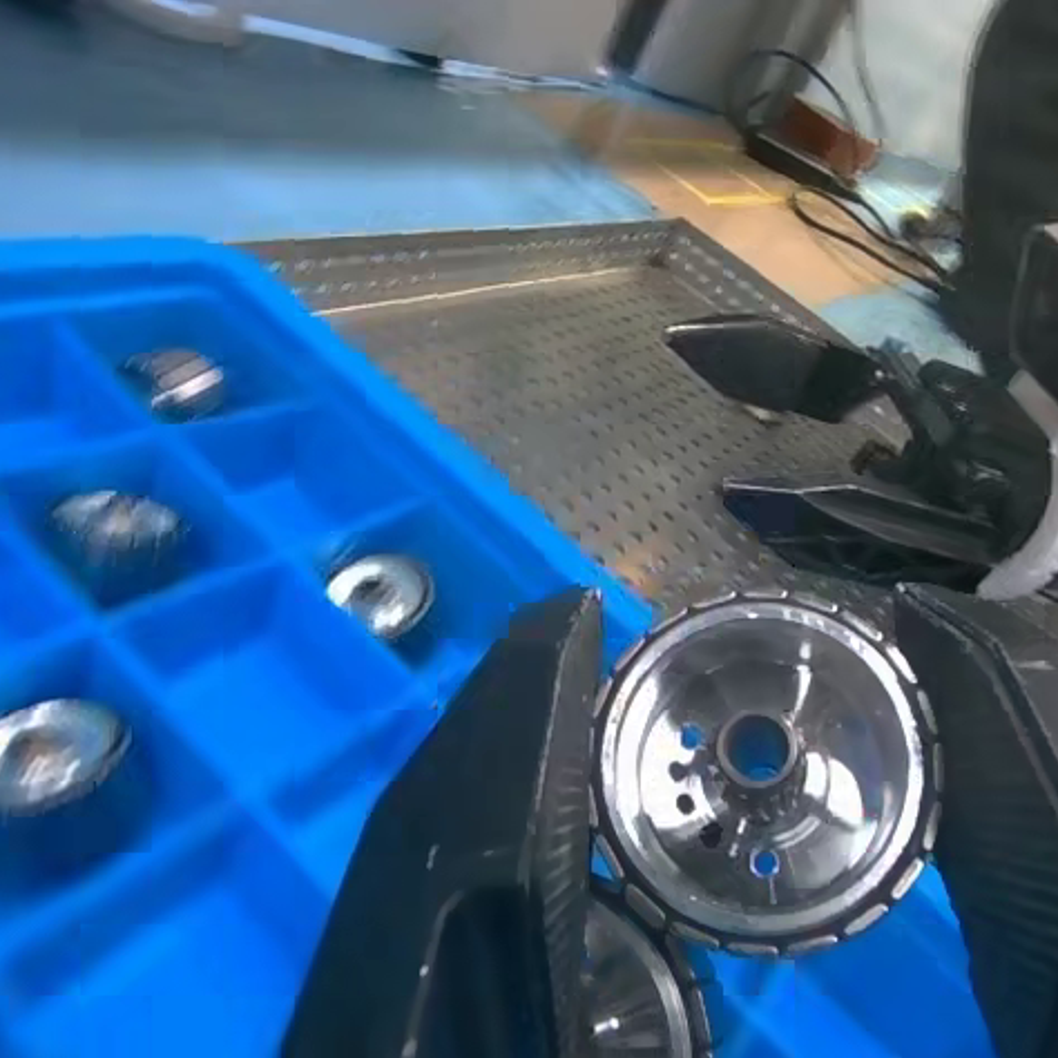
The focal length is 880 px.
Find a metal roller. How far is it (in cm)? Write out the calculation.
Pixel: (762, 768)
Endpoints: (767, 592), (767, 954)
Size in pixels = 954 − 592 = 362 px
Real size ≈ 3.7 cm
Depth = focal length × real size / size in pixels = 880 × 3.7 / 362 = 9.0 cm
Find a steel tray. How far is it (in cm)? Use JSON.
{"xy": [541, 376], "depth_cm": 45.3}
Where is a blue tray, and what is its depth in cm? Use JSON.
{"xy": [231, 708], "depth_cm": 23.1}
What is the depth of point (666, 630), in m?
0.097
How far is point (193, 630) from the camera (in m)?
0.225
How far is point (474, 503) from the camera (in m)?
0.272
